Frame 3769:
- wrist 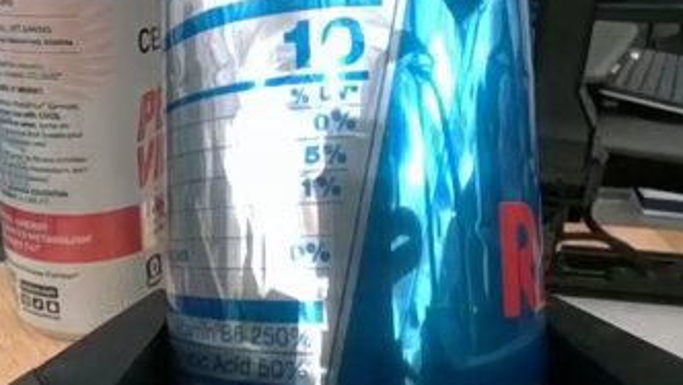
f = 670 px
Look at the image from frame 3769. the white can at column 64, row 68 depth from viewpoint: 180 millimeters
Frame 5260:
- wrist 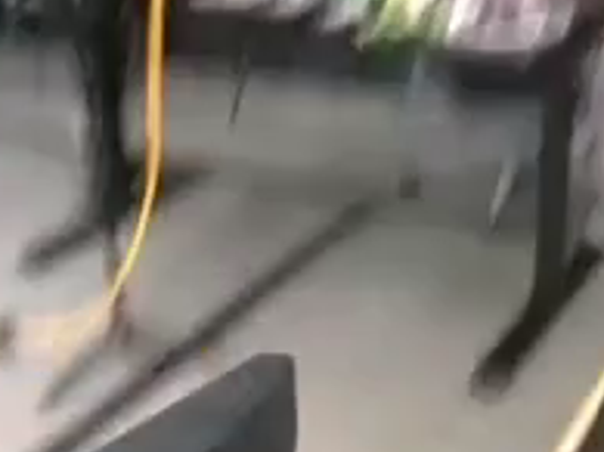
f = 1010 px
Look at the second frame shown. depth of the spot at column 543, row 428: 2005 millimeters
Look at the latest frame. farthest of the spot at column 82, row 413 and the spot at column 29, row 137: the spot at column 29, row 137
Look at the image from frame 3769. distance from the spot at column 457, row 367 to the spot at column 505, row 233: 17 millimeters
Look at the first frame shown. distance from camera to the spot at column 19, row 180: 192 millimeters
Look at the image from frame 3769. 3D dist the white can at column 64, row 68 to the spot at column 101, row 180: 35 millimeters
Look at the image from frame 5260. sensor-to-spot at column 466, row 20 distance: 1997 millimeters
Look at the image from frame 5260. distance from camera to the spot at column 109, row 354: 2404 millimeters
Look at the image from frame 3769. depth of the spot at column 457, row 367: 76 millimeters
